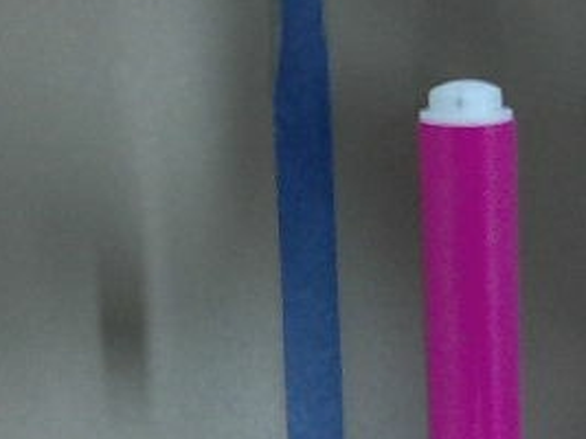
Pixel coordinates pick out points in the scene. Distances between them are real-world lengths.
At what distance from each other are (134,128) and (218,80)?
0.017 metres

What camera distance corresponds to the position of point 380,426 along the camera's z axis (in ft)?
0.617

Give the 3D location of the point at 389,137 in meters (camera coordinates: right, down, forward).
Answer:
(0.017, -0.014, 0.176)

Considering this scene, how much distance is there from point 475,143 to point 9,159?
81 millimetres

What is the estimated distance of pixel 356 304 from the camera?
183 mm

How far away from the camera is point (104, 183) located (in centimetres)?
18.0

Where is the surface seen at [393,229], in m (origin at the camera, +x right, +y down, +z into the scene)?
(0.018, 0.002, 0.180)

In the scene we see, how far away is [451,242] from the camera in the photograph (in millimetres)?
173

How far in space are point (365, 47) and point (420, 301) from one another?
46 mm

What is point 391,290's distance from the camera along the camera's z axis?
183 millimetres

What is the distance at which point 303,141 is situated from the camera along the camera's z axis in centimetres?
17.8

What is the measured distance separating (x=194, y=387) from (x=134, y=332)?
0.015 metres

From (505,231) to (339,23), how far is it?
4.6 centimetres

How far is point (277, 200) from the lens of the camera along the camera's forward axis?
18.0 cm

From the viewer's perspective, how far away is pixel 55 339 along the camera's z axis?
186mm

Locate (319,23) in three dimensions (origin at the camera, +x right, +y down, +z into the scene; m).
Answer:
(0.005, -0.034, 0.173)

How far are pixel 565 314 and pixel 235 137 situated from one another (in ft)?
0.217

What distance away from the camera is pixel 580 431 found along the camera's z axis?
0.611 feet
